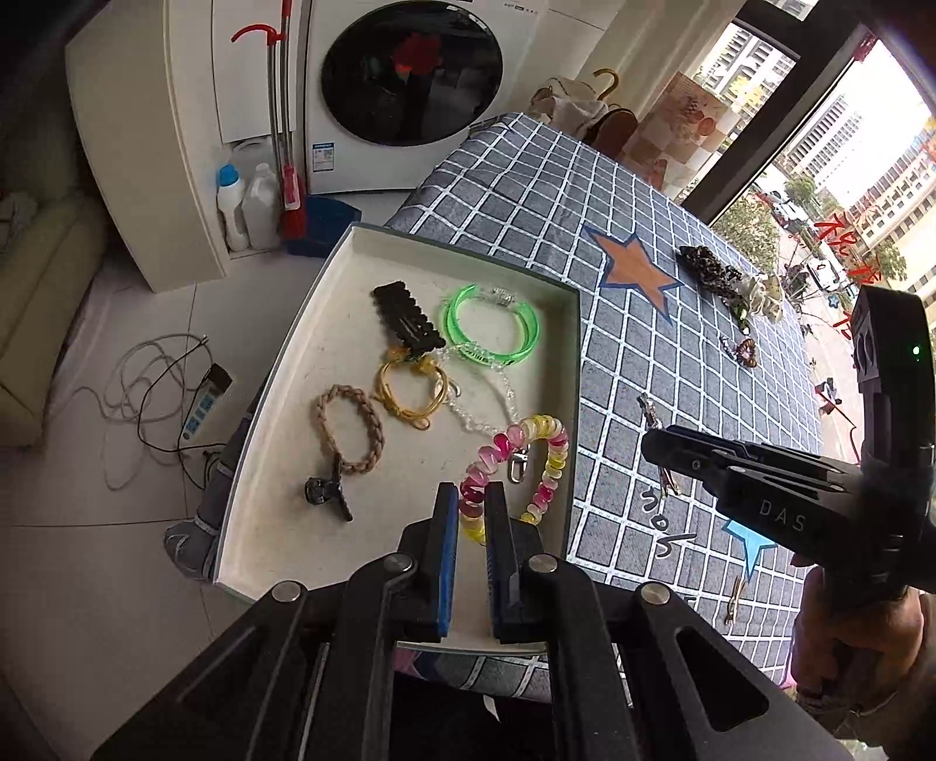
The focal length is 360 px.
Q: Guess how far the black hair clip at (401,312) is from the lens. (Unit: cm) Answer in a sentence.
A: The black hair clip at (401,312) sits 27.7 centimeters from the camera.
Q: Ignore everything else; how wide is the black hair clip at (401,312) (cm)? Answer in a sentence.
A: The black hair clip at (401,312) is roughly 3.0 centimeters across.
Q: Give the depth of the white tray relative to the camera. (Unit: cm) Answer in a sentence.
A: From where the picture was taken, the white tray is about 20.0 centimeters away.
